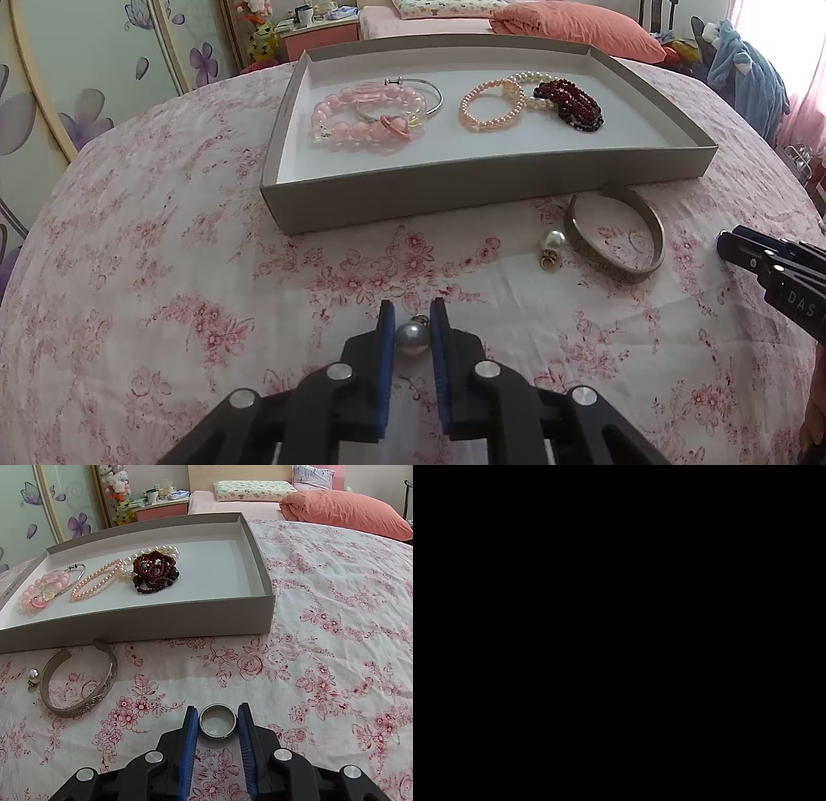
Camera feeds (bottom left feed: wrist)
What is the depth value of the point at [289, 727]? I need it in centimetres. 11.5 cm
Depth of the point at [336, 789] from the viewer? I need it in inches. 2.2 in
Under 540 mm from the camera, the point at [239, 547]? yes
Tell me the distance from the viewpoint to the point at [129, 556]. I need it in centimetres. 28.3 cm
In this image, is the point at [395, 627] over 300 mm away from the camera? no
